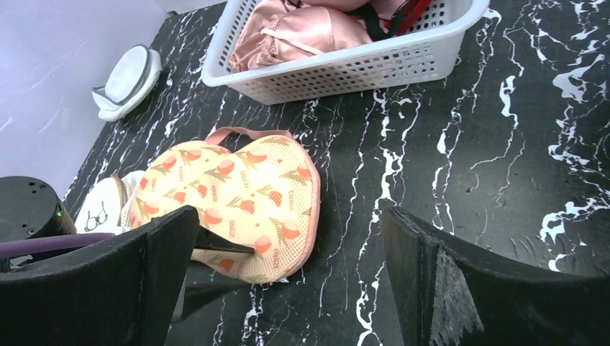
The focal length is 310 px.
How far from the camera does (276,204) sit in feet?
1.155

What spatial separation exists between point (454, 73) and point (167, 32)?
0.733 meters

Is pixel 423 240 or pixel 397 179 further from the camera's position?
pixel 397 179

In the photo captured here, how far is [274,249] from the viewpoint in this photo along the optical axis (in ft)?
1.053

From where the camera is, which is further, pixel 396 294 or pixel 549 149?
pixel 549 149

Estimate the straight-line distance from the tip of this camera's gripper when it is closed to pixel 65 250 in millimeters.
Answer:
176

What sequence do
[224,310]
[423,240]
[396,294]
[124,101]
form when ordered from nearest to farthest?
[423,240], [396,294], [224,310], [124,101]

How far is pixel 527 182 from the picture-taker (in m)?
0.285

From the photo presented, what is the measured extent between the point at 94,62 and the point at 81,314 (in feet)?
2.854

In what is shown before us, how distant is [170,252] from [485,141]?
0.317m

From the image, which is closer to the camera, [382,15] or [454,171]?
[454,171]

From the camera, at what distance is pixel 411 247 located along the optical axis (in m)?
0.110

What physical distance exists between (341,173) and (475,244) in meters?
0.162

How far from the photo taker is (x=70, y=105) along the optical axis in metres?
0.710

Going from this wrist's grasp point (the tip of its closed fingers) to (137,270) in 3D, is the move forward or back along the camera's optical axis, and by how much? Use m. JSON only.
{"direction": "back", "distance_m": 0.058}

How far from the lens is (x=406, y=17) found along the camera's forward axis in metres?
0.384

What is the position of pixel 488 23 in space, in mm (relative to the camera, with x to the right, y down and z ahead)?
(223, -186, 377)

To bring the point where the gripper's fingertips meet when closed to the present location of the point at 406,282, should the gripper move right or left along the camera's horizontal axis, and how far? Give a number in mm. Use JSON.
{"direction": "right", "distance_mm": 46}

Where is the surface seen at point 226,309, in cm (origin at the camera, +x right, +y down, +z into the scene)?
(-9.6, 16.1, 37.4)

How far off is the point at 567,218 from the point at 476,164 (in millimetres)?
86

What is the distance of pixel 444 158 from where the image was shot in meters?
0.330

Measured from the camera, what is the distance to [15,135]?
63.8 centimetres

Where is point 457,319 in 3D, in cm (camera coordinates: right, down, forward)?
(3.9, 3.7, 7.9)

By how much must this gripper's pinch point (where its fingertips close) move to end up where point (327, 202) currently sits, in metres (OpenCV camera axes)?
(0.035, 0.014, 0.224)

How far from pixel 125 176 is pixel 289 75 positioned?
0.387 metres

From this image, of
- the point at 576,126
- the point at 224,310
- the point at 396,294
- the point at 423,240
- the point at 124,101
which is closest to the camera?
the point at 423,240

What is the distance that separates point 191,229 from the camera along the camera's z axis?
0.457 feet
